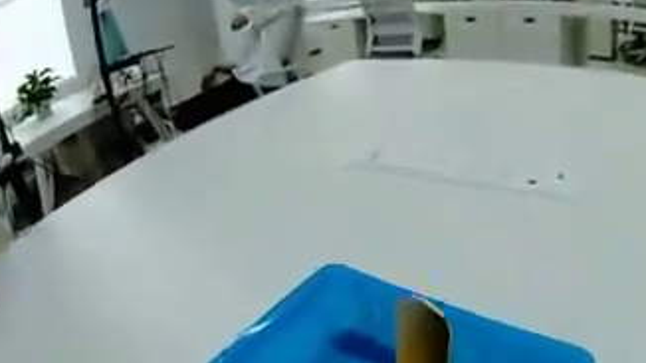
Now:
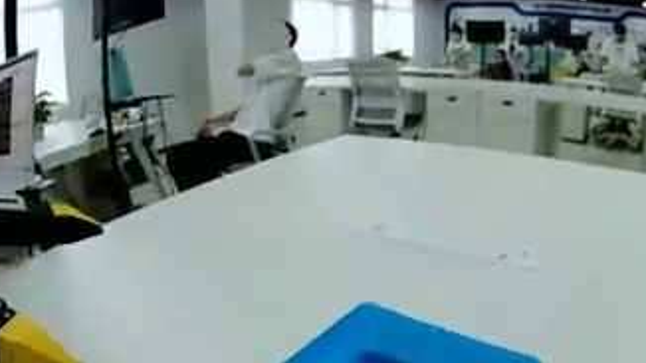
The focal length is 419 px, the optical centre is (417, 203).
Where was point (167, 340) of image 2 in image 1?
[116, 323]
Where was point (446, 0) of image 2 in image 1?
out of view
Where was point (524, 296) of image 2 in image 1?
[563, 237]
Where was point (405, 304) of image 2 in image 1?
[404, 255]
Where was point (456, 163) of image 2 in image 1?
[474, 79]
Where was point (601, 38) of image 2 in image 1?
out of view
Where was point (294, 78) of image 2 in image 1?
[300, 13]
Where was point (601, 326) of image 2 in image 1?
out of view
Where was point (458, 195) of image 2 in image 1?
[477, 112]
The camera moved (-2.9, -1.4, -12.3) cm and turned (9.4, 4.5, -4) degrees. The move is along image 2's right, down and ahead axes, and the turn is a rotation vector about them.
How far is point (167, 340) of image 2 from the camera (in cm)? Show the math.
Same point in image 1: (116, 323)
Lens distortion: too large to triangulate
Depth by eye ~ 36.8 cm
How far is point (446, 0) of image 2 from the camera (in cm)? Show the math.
Same point in image 1: out of view, so can't triangulate
Depth by eye ~ 557.4 cm
